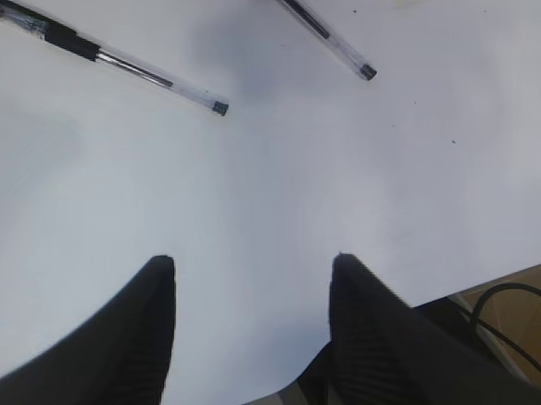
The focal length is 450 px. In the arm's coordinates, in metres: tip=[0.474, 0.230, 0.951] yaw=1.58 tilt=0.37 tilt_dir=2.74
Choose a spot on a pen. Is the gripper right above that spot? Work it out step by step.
Pen: at (0, 7)
Spot straight below the gripper: (208, 209)
Gap right in the picture ≈ -0.119 m
Gap up in the picture ≈ 0.117 m
Picture right, in the arm's axes = (cos(yaw), sin(yaw)) = (cos(1.58), sin(1.58)) = (-0.009, 1.000)
Picture up, in the arm's axes = (-sin(yaw), cos(yaw)) = (-1.000, -0.009)
Move = gap right × picture right + gap up × picture up = -0.119 × (-0.009, 1.000) + 0.117 × (-1.000, -0.009) = (-0.116, -0.120) m
New position = tip + move = (0.474, 0.230) + (-0.116, -0.120) = (0.358, 0.110) m
Length of the move = √((-0.116)² + (-0.120)²) = 0.167 m
Lined up (within 0.02 m)? 0.167 ≥ 0.02, so no
